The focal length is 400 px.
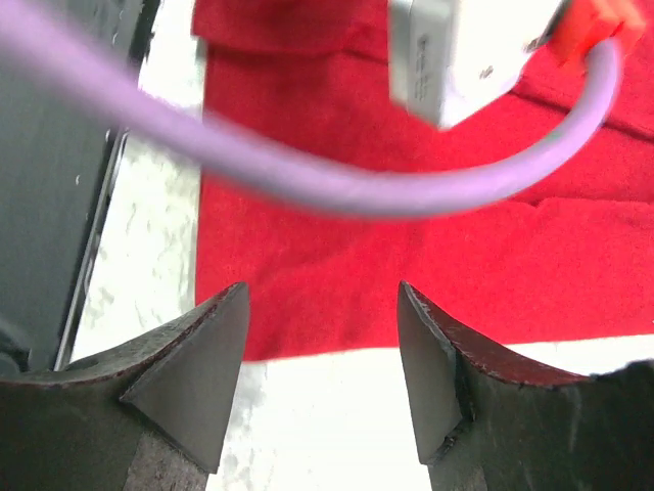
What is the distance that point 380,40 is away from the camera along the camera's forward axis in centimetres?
23.3

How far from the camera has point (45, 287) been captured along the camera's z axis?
20.4 centimetres

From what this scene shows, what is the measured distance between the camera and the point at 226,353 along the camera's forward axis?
119 millimetres

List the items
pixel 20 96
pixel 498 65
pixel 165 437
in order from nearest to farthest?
1. pixel 165 437
2. pixel 498 65
3. pixel 20 96

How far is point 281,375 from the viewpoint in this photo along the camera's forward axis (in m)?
0.25

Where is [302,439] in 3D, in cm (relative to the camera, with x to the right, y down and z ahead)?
(-2.1, 12.8, 26.1)

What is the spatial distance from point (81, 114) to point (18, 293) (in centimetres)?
9.5

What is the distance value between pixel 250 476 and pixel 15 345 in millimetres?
154

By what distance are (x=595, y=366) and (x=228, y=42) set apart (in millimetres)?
361

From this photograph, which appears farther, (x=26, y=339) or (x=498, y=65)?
(x=26, y=339)

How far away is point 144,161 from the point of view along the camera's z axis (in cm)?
21.0

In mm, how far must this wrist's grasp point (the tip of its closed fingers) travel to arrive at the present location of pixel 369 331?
120

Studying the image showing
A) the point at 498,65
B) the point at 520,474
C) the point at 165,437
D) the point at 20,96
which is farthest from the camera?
the point at 20,96

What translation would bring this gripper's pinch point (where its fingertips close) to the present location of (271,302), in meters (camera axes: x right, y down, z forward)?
(-0.033, 0.016, 0.089)

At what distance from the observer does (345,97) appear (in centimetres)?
23.4

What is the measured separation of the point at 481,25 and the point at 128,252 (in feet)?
0.64

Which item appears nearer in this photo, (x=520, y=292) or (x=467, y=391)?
(x=467, y=391)

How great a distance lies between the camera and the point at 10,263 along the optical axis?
0.20 m

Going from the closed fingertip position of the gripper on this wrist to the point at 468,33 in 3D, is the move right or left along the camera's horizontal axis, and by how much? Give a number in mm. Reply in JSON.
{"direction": "right", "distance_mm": 40}

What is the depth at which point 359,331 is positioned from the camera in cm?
25.7

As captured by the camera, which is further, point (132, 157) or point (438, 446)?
point (132, 157)

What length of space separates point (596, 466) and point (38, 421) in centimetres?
6.4

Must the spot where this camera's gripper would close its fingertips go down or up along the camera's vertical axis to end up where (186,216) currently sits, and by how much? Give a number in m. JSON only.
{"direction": "up", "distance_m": 0.033}

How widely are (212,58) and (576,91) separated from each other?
0.792ft

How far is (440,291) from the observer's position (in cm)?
27.0

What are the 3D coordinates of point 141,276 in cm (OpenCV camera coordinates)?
(-10.6, 1.8, 21.8)

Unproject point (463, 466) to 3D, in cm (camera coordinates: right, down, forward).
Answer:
(2.3, 4.0, 7.2)
